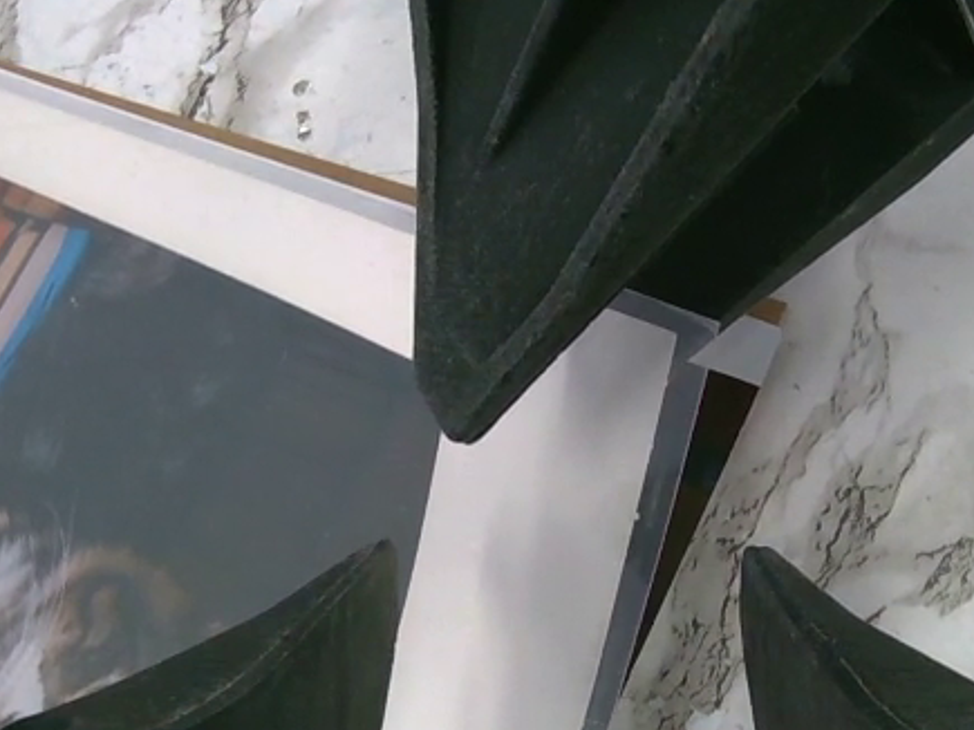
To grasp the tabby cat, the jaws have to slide left.
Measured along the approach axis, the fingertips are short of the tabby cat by 1.5 in.
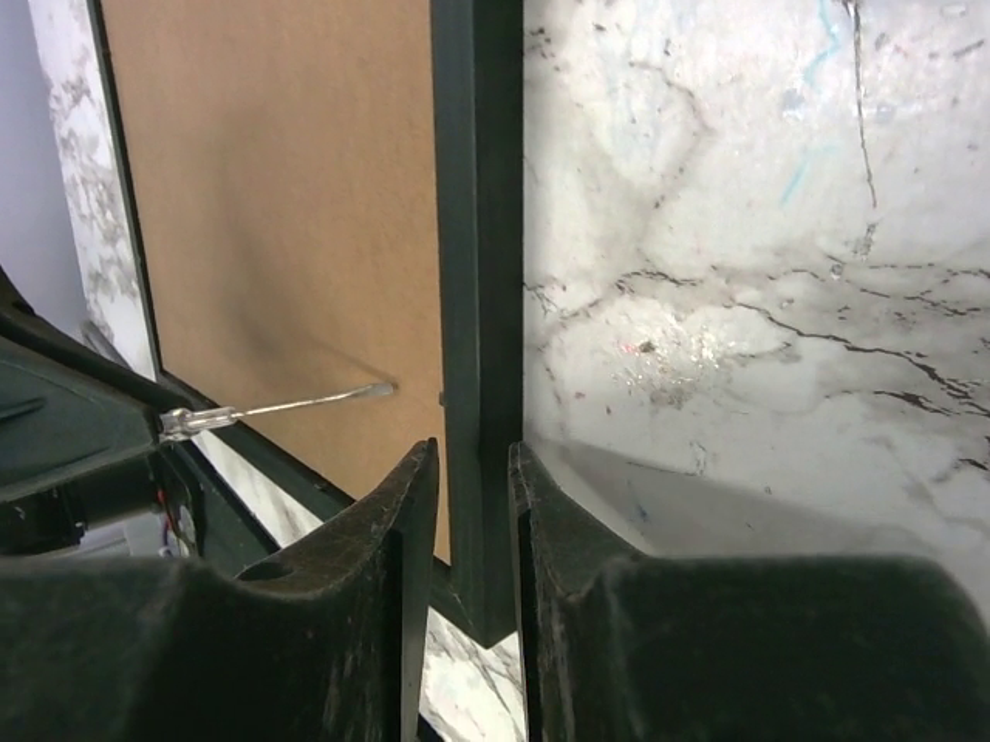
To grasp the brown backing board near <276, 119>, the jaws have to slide left.
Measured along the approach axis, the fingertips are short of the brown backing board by 4.9 in.
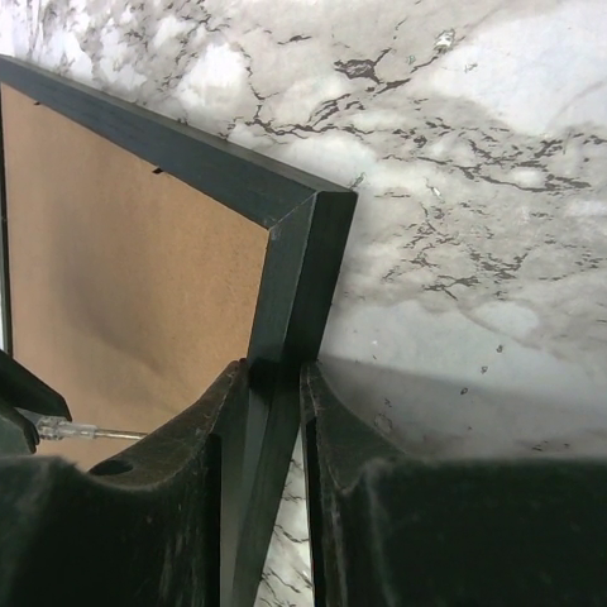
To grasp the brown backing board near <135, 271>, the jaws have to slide left.
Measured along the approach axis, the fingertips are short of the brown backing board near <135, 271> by 2.8 in.
